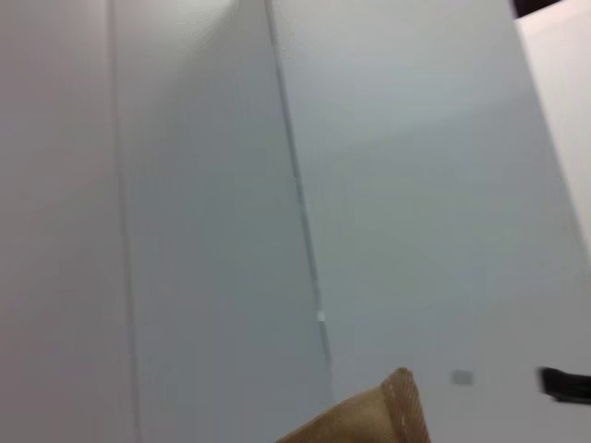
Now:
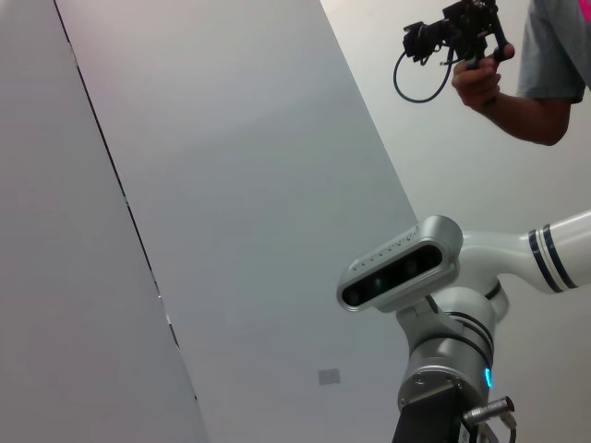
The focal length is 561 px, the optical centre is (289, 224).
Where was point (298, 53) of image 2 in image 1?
[483, 62]
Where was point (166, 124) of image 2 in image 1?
[346, 118]
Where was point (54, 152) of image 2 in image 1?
[249, 130]
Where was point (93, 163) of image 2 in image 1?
[278, 145]
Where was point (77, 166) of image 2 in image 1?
[264, 145]
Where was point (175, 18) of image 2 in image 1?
[371, 24]
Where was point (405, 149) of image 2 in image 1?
out of view
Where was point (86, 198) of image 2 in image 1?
[267, 173]
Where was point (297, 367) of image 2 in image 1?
[431, 362]
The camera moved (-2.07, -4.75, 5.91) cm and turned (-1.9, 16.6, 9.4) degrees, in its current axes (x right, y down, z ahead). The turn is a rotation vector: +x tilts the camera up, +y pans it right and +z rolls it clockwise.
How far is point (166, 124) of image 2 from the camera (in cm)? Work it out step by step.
In image 1: (346, 118)
Lens distortion: small
With the camera's turn undone = (346, 118) rotated by (1.9, -16.6, -9.4) degrees = (162, 102)
Disparity in y = 102 - 124 = -22 px
Pixels from centre = 102 - 224 = -122 px
Depth = (focal length × move down - pixels from centre × move ahead) / disparity = (561 × (-4.75) - (-122) × 5.91) / (-22) = (-2664.75 - (-721.02)) / (-22) = -1943.73 / (-22) = 88.4 cm
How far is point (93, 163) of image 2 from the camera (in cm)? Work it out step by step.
In image 1: (278, 145)
Lens distortion: small
With the camera's turn undone = (278, 145) rotated by (1.9, -16.6, -9.4) degrees = (94, 138)
Disparity in y = 138 - 163 = -25 px
Pixels from centre = 138 - 224 = -86 px
Depth = (focal length × move down - pixels from centre × move ahead) / disparity = (561 × (-4.75) - (-86) × 5.91) / (-25) = (-2664.75 - (-508.26)) / (-25) = -2156.49 / (-25) = 86.3 cm
